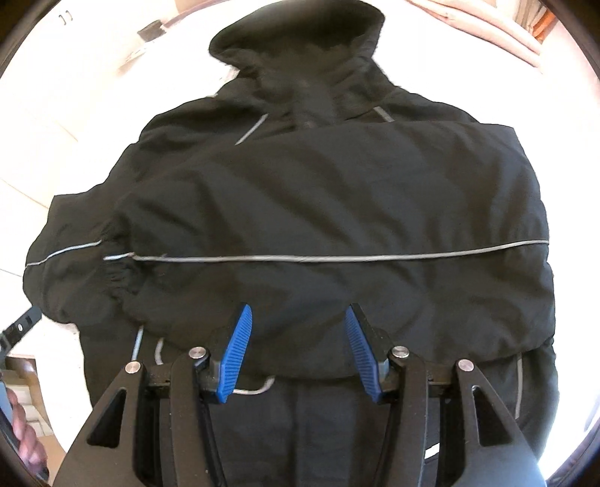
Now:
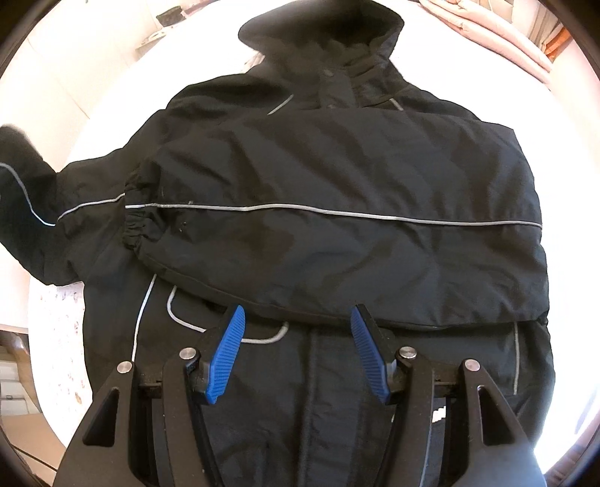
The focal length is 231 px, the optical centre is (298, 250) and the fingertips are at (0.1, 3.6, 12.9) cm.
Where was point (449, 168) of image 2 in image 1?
[444, 187]
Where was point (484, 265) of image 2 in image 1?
[484, 297]
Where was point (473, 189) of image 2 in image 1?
[472, 209]
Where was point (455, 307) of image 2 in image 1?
[450, 350]
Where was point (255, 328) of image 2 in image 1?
[244, 379]
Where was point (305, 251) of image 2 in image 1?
[285, 302]
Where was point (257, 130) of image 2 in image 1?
[225, 166]
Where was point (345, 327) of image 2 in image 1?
[330, 380]
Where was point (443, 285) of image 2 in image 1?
[437, 327]
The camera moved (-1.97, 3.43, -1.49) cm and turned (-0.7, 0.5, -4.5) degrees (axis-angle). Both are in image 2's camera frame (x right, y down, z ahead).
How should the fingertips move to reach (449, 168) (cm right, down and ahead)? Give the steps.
Match in image 1: (444, 187)
Lens distortion: too large to triangulate
Estimated depth ≈ 17.9 cm
Right of the camera ≈ 14.8 cm
Down from the camera ≈ -8.1 cm
From the fingertips = (right, down, depth) - fingertips = (14.8, -8.1, 17.9) - (0.1, 3.6, 12.9) = (14.7, -11.7, 5.0) cm
Between the fingers? no
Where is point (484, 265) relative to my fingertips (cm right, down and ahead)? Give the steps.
Match in image 1: (484, 297)
Lens distortion: too large to triangulate
Estimated depth ≈ 15.2 cm
Right of the camera ≈ 16.2 cm
Down from the camera ≈ 1.2 cm
From the fingertips = (right, down, depth) - fingertips = (16.2, 1.2, 15.2) - (0.1, 3.6, 12.9) = (16.1, -2.4, 2.3) cm
Between the fingers? no
